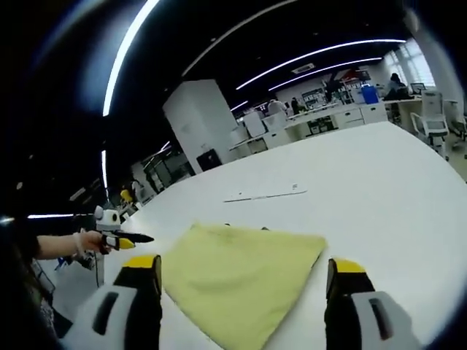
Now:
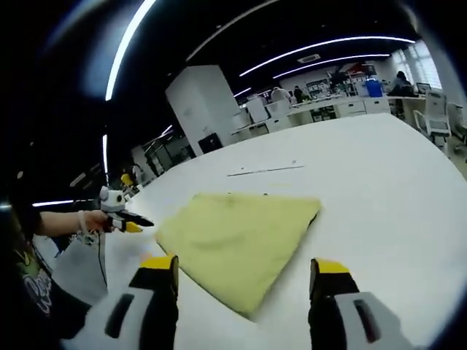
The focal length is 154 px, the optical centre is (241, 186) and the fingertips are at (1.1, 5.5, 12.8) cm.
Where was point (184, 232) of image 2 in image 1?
[181, 268]
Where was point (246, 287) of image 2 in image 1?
[246, 335]
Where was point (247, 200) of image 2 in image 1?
[246, 236]
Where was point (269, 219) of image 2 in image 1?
[269, 260]
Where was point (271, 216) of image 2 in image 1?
[271, 257]
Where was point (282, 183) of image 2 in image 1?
[283, 213]
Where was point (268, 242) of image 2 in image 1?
[268, 288]
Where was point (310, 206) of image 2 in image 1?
[313, 247]
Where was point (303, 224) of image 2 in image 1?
[305, 268]
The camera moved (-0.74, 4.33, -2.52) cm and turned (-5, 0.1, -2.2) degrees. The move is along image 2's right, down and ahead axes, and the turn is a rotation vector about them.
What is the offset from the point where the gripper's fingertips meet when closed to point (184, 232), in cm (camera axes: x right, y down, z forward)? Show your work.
In image 1: (181, 268)
Lens distortion: too large to triangulate
Estimated depth: about 33.3 cm
Right of the camera: about -13.5 cm
Down from the camera: about 10.8 cm
Offset = (right, down, depth) - fingertips = (-13.5, 10.8, 33.3) - (1.1, 5.5, 12.8) = (-14.6, 5.3, 20.5) cm
Would closing now pinch that exact spot? no
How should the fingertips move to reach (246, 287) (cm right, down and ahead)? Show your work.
In image 1: (246, 335)
Lens distortion: too large to triangulate
Estimated depth: about 15.9 cm
Right of the camera: about 0.7 cm
Down from the camera: about 12.4 cm
Offset = (right, down, depth) - fingertips = (0.7, 12.4, 15.9) - (1.1, 5.5, 12.8) = (-0.4, 6.9, 3.1) cm
Would closing now pinch that exact spot? no
